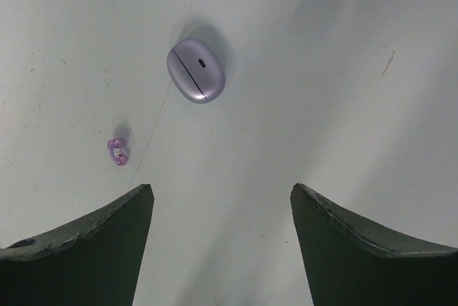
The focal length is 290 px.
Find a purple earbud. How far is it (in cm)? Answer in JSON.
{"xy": [115, 144], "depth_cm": 29.7}
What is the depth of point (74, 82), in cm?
30.7
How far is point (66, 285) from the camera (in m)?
0.067
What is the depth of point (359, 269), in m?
0.076
